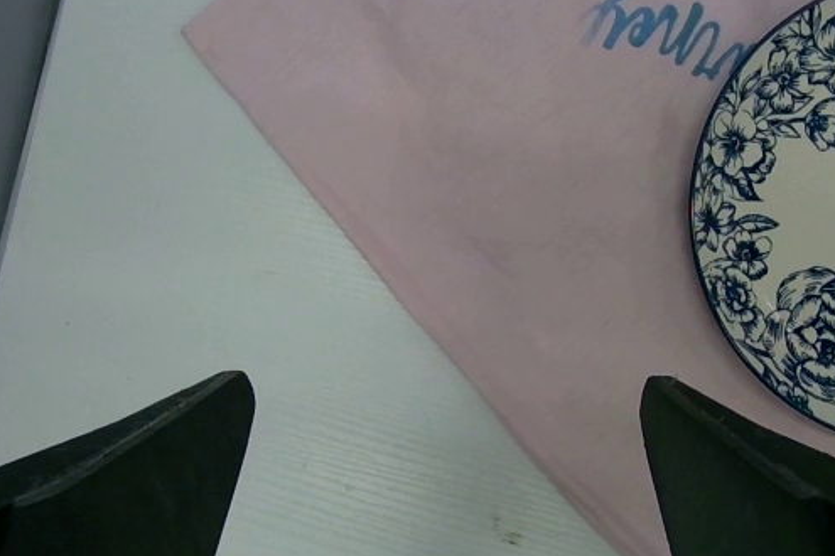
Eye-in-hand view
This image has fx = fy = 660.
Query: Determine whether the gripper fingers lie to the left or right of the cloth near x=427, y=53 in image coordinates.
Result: right
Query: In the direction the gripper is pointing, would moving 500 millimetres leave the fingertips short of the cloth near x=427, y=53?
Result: no
